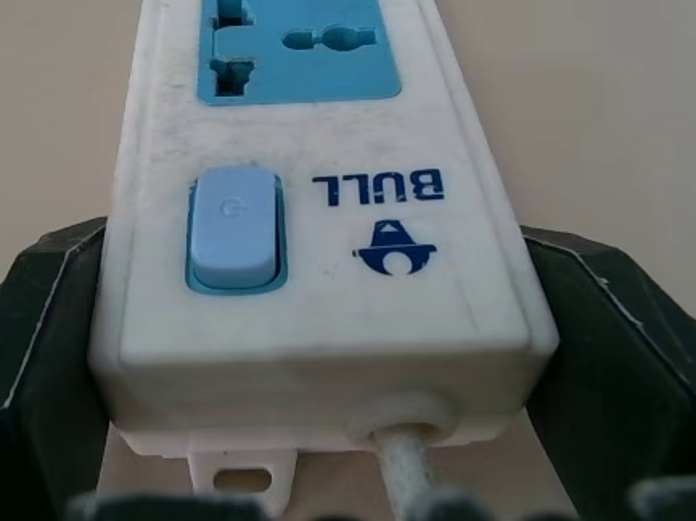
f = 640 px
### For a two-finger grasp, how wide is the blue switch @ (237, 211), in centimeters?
I'd estimate 1.1 centimeters.

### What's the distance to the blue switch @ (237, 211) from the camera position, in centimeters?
Close to 8.0 centimeters.

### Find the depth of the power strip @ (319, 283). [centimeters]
About 7.6 centimeters.

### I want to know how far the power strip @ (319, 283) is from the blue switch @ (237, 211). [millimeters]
About 14 millimeters apart.

